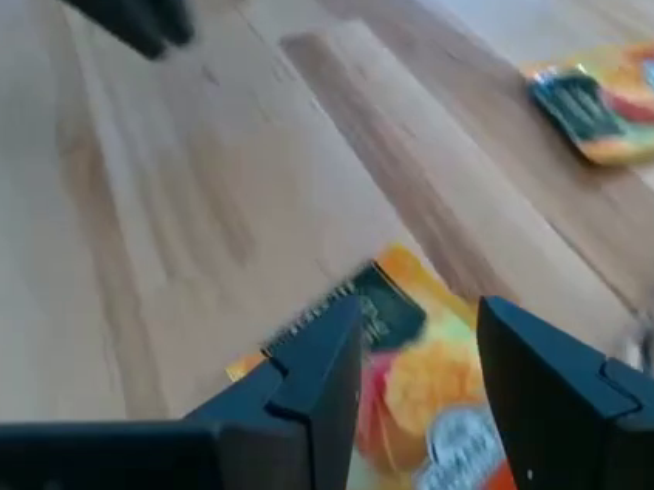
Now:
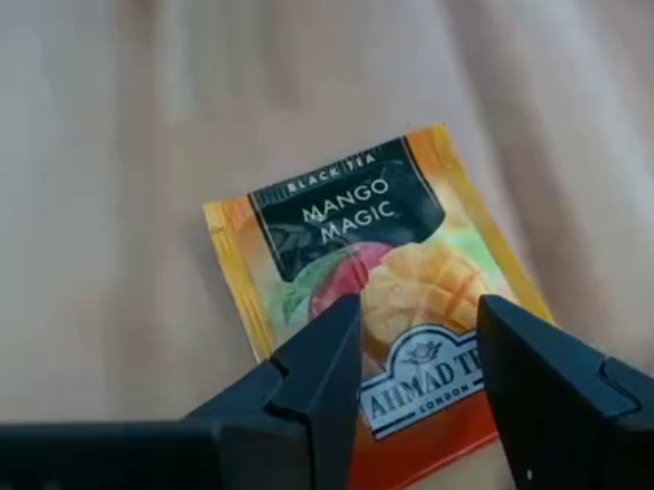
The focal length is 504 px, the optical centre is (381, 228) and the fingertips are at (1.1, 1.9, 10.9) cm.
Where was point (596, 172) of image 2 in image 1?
[506, 238]
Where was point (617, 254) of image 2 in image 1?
[543, 294]
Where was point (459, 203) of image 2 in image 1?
[437, 300]
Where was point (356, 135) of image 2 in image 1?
[317, 265]
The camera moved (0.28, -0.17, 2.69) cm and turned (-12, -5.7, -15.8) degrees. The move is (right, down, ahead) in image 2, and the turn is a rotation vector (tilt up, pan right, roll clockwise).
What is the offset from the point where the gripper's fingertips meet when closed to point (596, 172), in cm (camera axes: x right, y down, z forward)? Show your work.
Same point in image 1: (506, 238)
Lens distortion: small
Corrected for the turn = (506, 238) rotated by (12, 5.7, 15.8) degrees = (569, 174)
Shift in x = 569 - 596 = -27 px
Pixels from centre = 569 - 381 = 188 px
Depth = (focal length · move right - pixels from centre · move ahead) / shift = (504 · 0.28 - 188 · 2.69) / (-27) = (141.12 - 505.72) / (-27) = -364.6 / (-27) = 13.5 cm
Right of the camera = (x - centre x) · depth / focal length = (596 - 381) · 13.5 / 504 = 5.8 cm
Down from the camera = (y - centre y) · depth / focal length = (172 - 228) · 13.5 / 504 = -1.5 cm
Offset = (right, down, depth) - fingertips = (5.8, -1.5, 13.5) - (1.1, 1.9, 10.9) = (4.7, -3.4, 2.6) cm
Between the fingers? no
